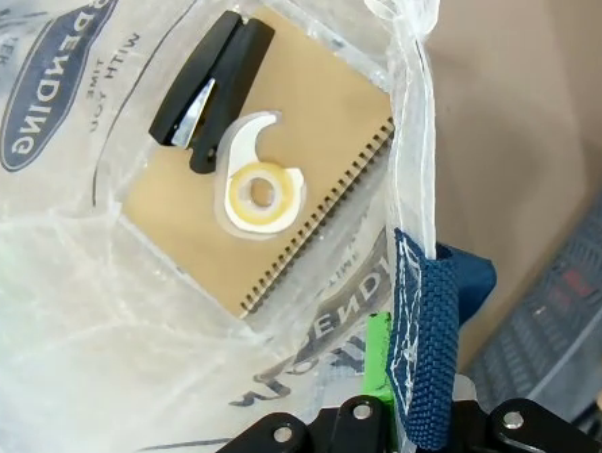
[INFO] closer to viewer the spot at (x=501, y=50) vs the spot at (x=431, y=285): spot at (x=431, y=285)
[INFO] closer to viewer the spot at (x=419, y=194) vs the spot at (x=520, y=219): spot at (x=419, y=194)
[INFO] measured distance the spot at (x=448, y=141) to the spot at (x=501, y=50) (centimeters): 8.3
[INFO] distance from camera to the spot at (x=527, y=176) (centimeters): 35.3
[INFO] the spot at (x=447, y=92) camera range (centimeters): 35.3
[INFO] the spot at (x=448, y=141) range from camera (centimeters): 36.0
